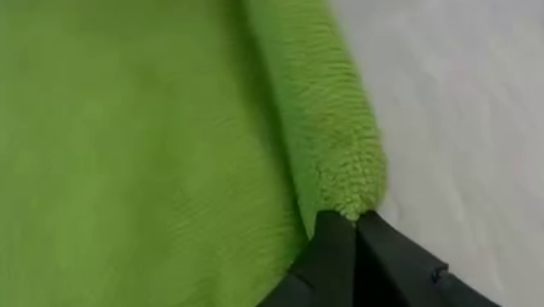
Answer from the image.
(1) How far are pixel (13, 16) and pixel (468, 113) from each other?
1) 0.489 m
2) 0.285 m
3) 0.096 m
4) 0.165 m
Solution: 4
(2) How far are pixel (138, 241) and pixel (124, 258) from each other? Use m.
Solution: 0.006 m
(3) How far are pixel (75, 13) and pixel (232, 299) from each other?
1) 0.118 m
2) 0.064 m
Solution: 1
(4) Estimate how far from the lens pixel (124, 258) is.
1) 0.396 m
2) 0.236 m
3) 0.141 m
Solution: 3
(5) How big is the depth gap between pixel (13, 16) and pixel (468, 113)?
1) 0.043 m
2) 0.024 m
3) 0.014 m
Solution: 2
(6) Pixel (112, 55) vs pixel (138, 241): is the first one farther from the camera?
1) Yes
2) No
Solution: 1
